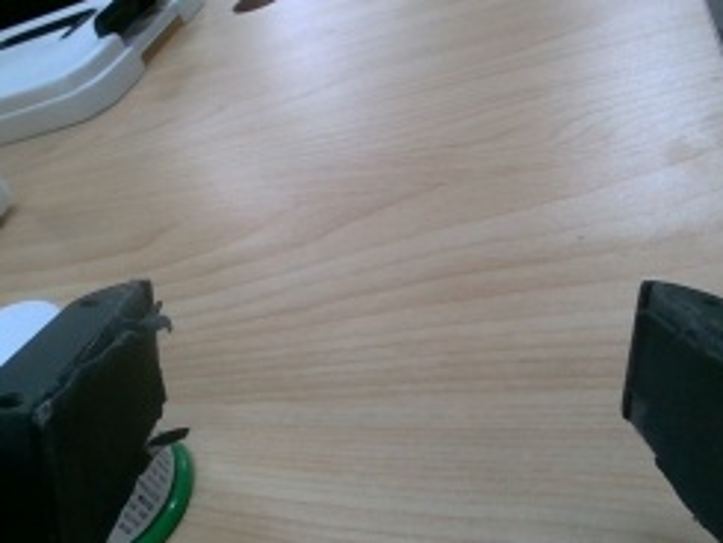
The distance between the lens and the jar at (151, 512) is 5.7 inches.
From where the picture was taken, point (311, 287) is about 7.6 inches away.
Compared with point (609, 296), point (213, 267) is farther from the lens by 2.6 inches.
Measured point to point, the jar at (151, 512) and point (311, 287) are 3.0 inches apart.
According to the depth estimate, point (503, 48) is 10.5 inches from the camera.
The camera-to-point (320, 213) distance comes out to 8.7 inches.
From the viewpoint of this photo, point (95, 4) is 18.0 inches away.
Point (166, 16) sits 16.8 inches from the camera.
